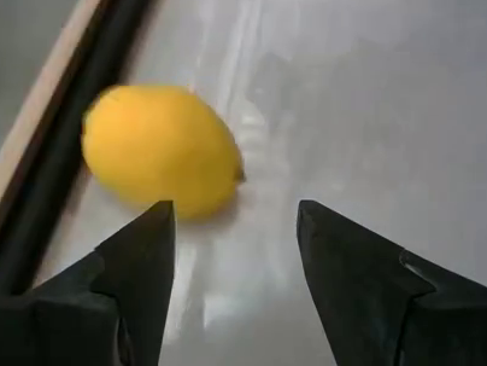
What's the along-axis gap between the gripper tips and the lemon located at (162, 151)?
1.4 in
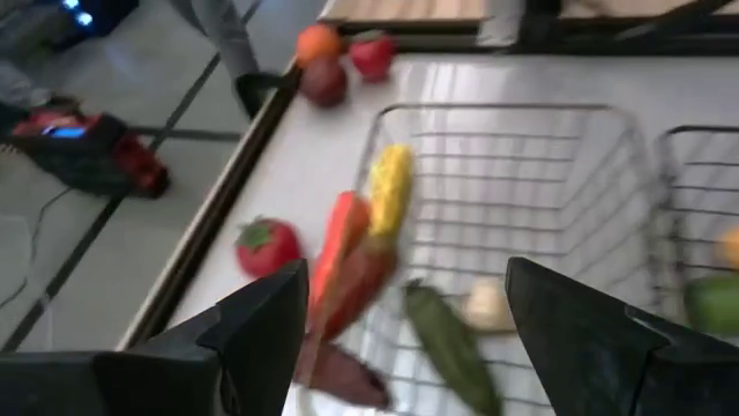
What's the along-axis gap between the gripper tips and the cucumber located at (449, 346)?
6.4 in
